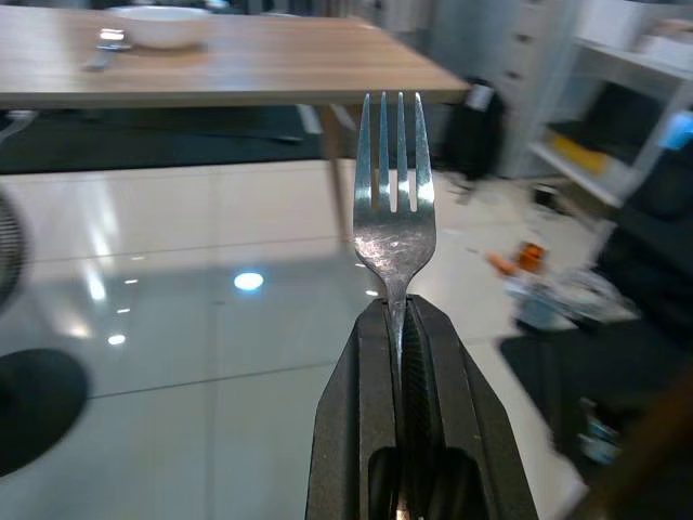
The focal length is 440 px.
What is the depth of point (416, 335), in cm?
8.5
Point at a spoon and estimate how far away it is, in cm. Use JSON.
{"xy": [112, 38], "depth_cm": 69.8}
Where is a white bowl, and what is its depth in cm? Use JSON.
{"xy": [162, 22], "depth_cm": 67.8}
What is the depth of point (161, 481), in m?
0.82
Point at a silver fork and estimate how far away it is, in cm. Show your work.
Location: (395, 241)
Endpoints: (355, 241), (436, 237)
Apparent span = √((436 - 355)² + (241 - 237)²) = 81 px
Actual span ≈ 2.2 cm
Distance = focal length × actual span / apparent span = 440 × 2.2 / 81 = 12.0 cm
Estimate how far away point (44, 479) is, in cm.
80.8
